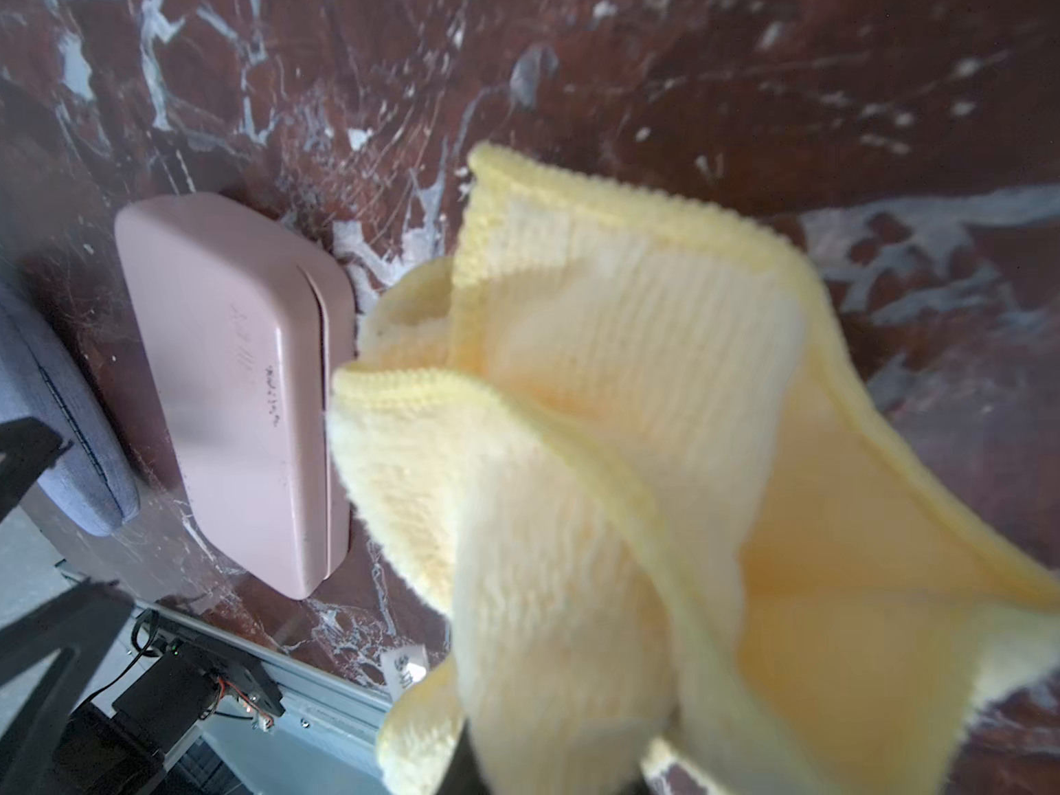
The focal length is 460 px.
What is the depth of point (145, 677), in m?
0.411
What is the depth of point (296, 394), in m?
0.145
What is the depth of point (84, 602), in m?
0.134
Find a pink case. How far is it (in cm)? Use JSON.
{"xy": [240, 295], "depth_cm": 12.9}
